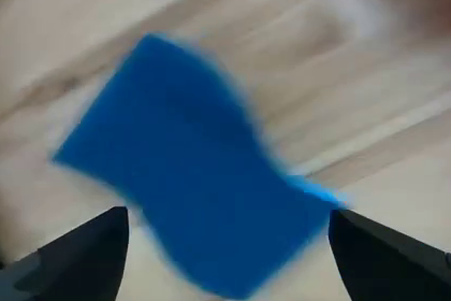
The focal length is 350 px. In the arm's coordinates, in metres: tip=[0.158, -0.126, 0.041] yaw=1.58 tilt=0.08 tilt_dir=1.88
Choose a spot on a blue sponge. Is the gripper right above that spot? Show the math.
Blue sponge: at (195, 205)
Where the gripper would land: (219, 178)
Error right in the picture: about -0.010 m
Error up in the picture: about -0.013 m
Picture right, in the arm's axes = (cos(yaw), sin(yaw)) = (cos(1.58), sin(1.58)) = (-0.009, 1.000)
Picture up, in the arm's axes = (-sin(yaw), cos(yaw)) = (-1.000, -0.009)
Move = error right * picture right + error up * picture up = -0.010 * (-0.009, 1.000) + (-0.013) * (-1.000, -0.009) = (0.013, -0.010) m
Target = tip + move = (0.158, -0.126) + (0.013, -0.010) = (0.171, -0.136) m
Distance to move = sqrt(0.013^2 + (-0.010)^2) = 0.016 m
Lined up (within 0.02 m)? 0.016 < 0.02, so yes
